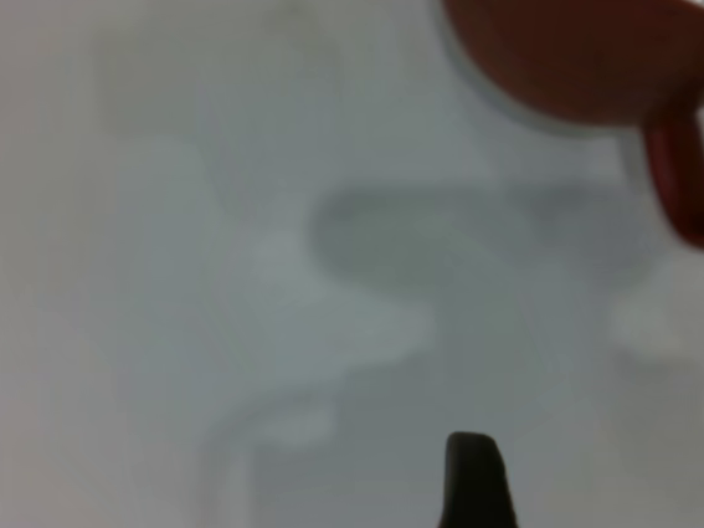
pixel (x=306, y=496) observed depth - 229 mm
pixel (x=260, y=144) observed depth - 226 mm
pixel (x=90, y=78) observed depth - 222 mm
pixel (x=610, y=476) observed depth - 236 mm
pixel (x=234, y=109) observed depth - 225 mm
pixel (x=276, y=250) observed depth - 227 mm
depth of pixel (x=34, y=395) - 222 mm
